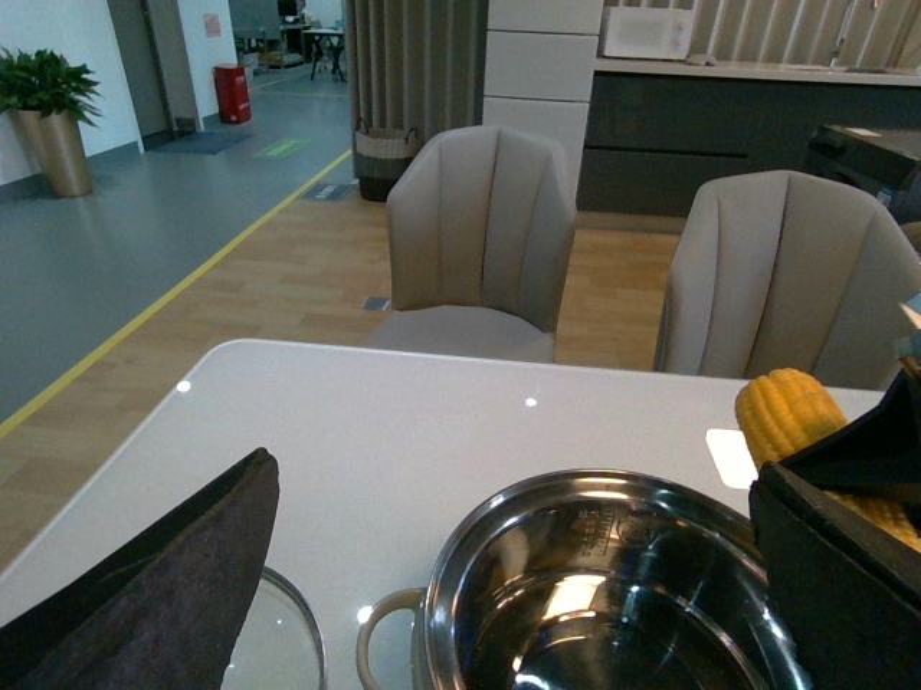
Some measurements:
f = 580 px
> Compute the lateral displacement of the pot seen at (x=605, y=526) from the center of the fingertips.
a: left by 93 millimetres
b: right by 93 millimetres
b
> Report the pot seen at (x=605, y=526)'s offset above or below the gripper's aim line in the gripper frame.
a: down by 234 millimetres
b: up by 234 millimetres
a
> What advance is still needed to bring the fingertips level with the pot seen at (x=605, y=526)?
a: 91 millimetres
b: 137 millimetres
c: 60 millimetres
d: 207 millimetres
d
